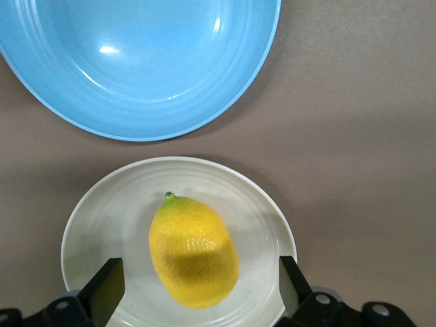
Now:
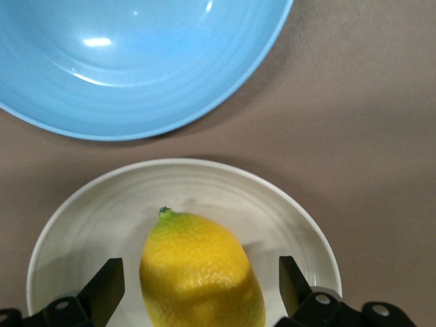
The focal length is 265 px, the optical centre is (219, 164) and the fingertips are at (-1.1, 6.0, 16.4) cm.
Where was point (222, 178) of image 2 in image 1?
[213, 172]
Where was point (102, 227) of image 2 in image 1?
[119, 205]
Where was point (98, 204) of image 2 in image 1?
[118, 187]
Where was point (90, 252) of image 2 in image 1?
[108, 225]
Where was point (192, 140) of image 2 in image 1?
[192, 143]
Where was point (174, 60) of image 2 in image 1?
[182, 82]
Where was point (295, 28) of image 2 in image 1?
[273, 64]
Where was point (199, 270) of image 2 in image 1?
[193, 235]
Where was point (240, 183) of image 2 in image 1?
[226, 177]
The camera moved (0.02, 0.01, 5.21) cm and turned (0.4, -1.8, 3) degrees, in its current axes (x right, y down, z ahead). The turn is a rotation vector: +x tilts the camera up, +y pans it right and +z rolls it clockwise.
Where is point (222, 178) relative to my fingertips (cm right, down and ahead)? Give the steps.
Match in image 1: (213, 172)
Lens distortion: small
Without the rotation = (213, 172) rotated by (-0.4, 1.8, -3) degrees = (222, 174)
Shift in y = 174 - 178 = -4 px, too small to triangulate
Depth by eye: about 15.5 cm
Right of the camera = (x - centre x) * depth / focal length = (222 - 219) * 15.5 / 265 = 0.2 cm
Down from the camera = (y - centre y) * depth / focal length = (178 - 164) * 15.5 / 265 = 0.8 cm
Offset = (right, down, depth) - fingertips = (0.2, 0.8, 15.5) - (-1.1, 6.0, 16.4) = (1.3, -5.2, -0.9) cm
Between the fingers? no
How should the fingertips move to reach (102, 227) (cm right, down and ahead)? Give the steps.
Match in image 1: (119, 205)
Lens distortion: small
Without the rotation = (119, 205) rotated by (-0.4, 1.8, -3) degrees = (131, 211)
Shift in x = 131 - 102 = 29 px
Pixels from centre = 131 - 219 = -88 px
Depth = (focal length * move right - pixels from centre * move ahead) / shift = (265 * 0.02 - (-88) * 5.21) / 29 = (5.3 - (-458.48)) / 29 = 463.78 / 29 = 16.0 cm
Right of the camera = (x - centre x) * depth / focal length = (102 - 219) * 16.0 / 265 = -7.1 cm
Down from the camera = (y - centre y) * depth / focal length = (227 - 164) * 16.0 / 265 = 3.8 cm
Offset = (right, down, depth) - fingertips = (-7.1, 3.8, 16.0) - (-1.1, 6.0, 16.4) = (-6.0, -2.2, -0.4) cm
Between the fingers? no
